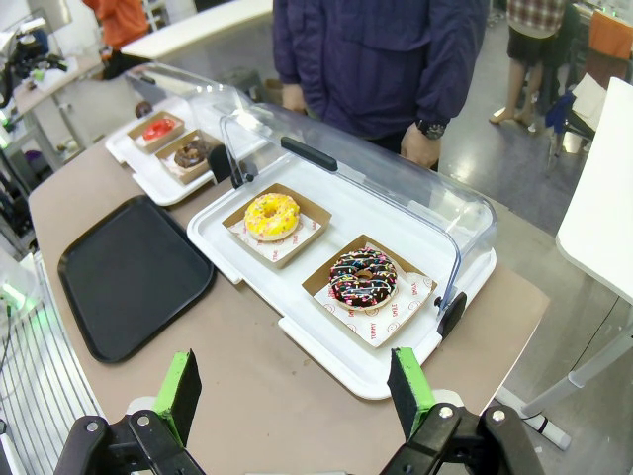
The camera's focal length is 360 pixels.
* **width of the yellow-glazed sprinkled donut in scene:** 3.7 in.
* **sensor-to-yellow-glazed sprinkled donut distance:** 23.0 in.
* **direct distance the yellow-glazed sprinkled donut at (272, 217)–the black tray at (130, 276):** 11.2 in.
